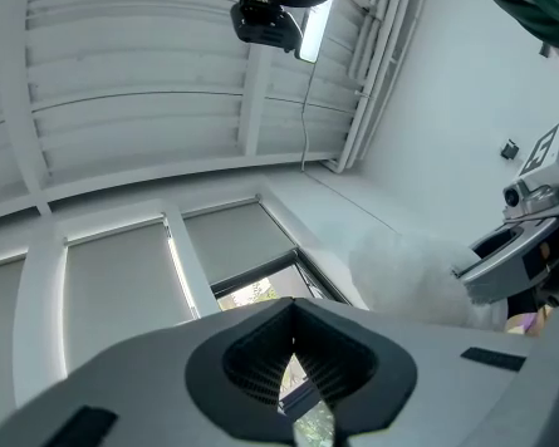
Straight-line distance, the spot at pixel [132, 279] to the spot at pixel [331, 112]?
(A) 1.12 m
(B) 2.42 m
B
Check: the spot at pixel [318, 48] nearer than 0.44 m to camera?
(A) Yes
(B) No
B
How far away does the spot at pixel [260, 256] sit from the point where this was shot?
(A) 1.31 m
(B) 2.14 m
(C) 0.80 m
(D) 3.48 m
A
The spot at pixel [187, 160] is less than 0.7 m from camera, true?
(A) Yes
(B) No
B
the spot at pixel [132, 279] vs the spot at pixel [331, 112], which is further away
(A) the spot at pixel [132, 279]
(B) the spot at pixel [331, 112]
B
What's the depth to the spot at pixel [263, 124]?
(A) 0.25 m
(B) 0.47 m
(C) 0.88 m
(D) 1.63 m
D
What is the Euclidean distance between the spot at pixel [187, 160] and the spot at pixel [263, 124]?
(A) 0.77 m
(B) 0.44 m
A
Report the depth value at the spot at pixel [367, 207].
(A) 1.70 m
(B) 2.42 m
A
